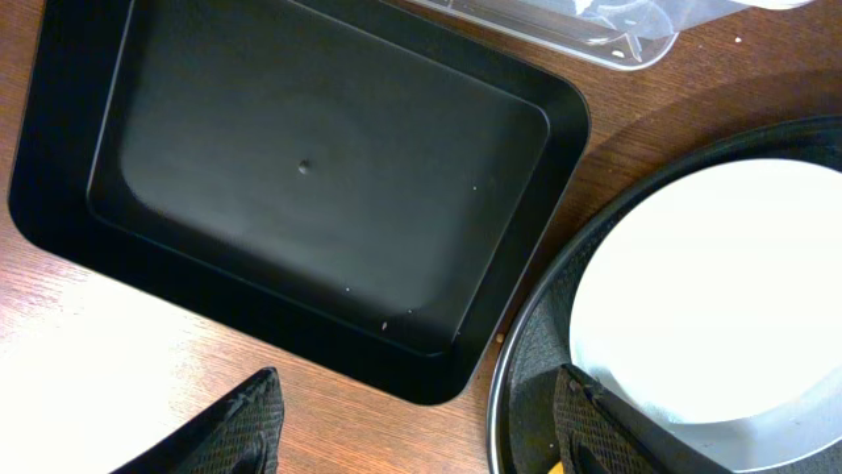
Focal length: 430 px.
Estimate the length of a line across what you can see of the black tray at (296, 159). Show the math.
Actual size ≈ 27.2 cm
Opposite edges: (38, 52), (530, 257)
Size in the image = √((530 − 38)² + (257 − 52)²) = 533 px
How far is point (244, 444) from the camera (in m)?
0.075
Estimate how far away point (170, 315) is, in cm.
28.3
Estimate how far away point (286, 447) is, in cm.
30.0
